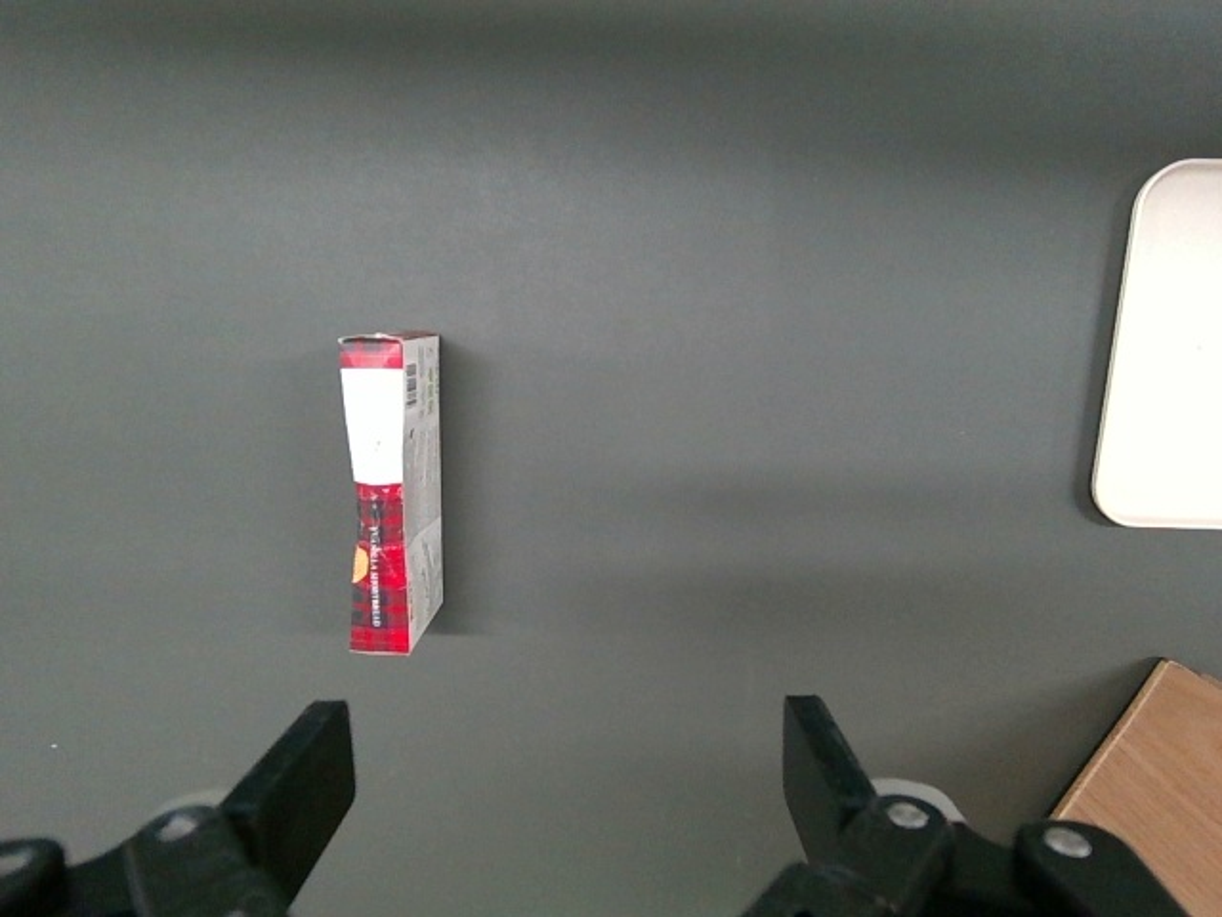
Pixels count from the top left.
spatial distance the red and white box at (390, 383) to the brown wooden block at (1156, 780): 0.598 meters.
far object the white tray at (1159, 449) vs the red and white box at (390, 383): The white tray.
